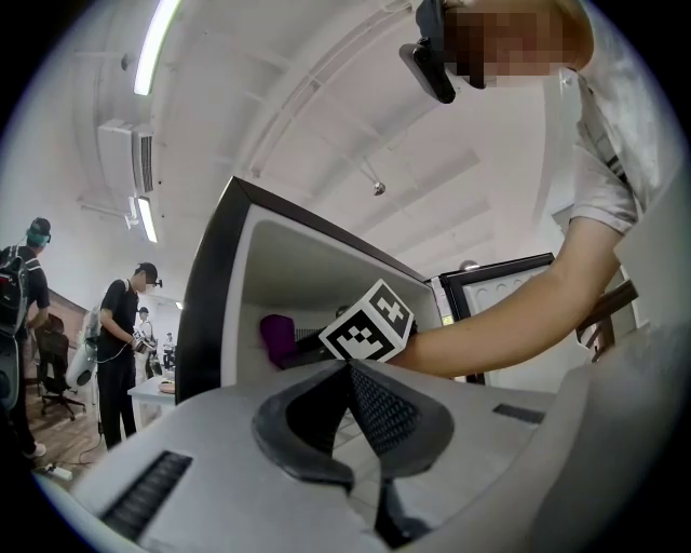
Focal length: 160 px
Question: Could you work out the distance between the spot at [340, 194] and the spot at [279, 338], in inches? Tell me briefly.
Answer: Estimated: 120.0 inches.

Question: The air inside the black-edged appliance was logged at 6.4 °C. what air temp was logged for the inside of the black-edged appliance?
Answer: It was logged at 6.4 °C.

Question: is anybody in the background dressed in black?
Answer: Yes, someone on the left is wearing a black top and black trousers.

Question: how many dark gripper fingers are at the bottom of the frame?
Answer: Two fingers.

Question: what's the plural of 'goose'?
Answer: Geese.

Question: Order the spot at [347, 333] and the spot at [279, 338] by distance to the camera: which is closest? Tell me briefly.
Answer: Should be the spot at [347, 333].

Question: what is distance of the spot at [340, 194] to the camera
Give it in inches. Tell me briefly.
Answer: Roughly 111.6 inches.

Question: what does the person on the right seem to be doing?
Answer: They seem to be reaching into an open box-like appliance to handle something inside.

